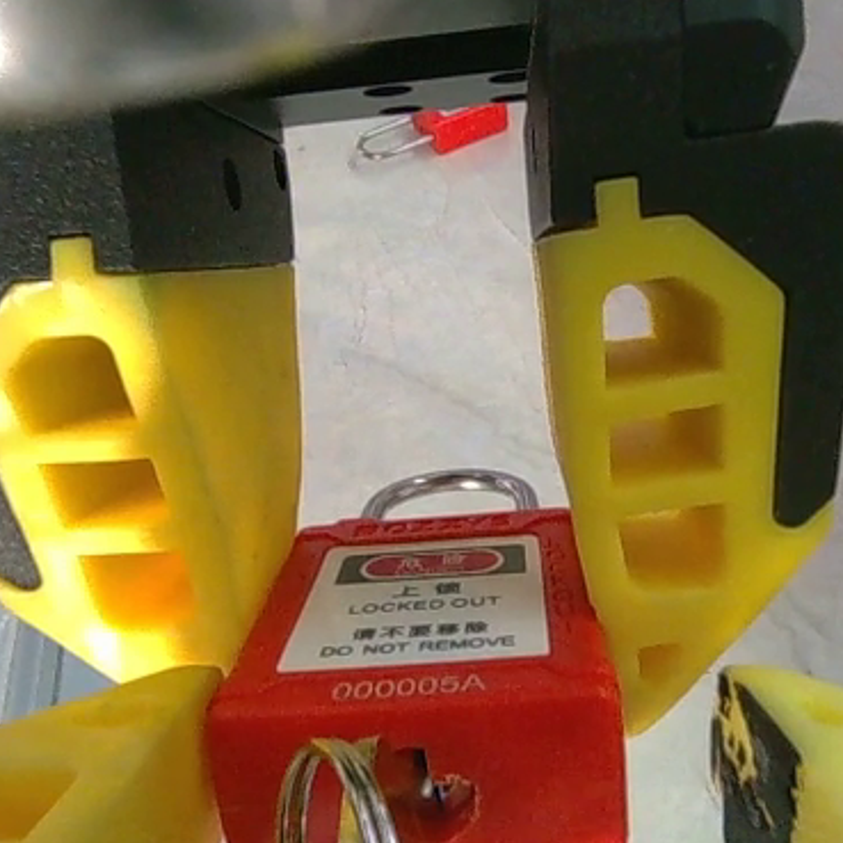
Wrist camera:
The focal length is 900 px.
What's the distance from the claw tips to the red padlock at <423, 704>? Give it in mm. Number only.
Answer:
15
